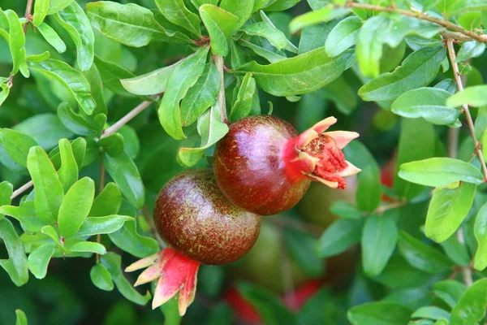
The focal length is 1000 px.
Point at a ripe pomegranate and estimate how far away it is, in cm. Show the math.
Pixel: (278, 162)
Edges: (213, 171), (358, 135)
Span in pixels = sqrt((358 - 213)^2 + (171 - 135)^2) = 149 px
Real span ≈ 7.4 cm
Distance from the camera = focal length * real span / span in pixels = 1000 * 7.4 / 149 = 49.7 cm
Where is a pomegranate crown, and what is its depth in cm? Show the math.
Pixel: (320, 155)
Edges: (284, 156), (359, 168)
Span in pixels = sqrt((359 - 284)^2 + (168 - 156)^2) = 76 px
Real span ≈ 3.8 cm
Distance from the camera = focal length * real span / span in pixels = 1000 * 3.8 / 76 = 50.0 cm
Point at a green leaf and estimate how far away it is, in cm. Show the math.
Pixel: (296, 73)
Edges: (236, 71), (344, 67)
Span in pixels = sqrt((344 - 236)^2 + (71 - 67)^2) = 108 px
Real span ≈ 5.6 cm
Distance from the camera = focal length * real span / span in pixels = 1000 * 5.6 / 108 = 51.9 cm
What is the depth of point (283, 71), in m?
0.520
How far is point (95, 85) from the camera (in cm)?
55.6
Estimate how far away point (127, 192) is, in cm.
56.2
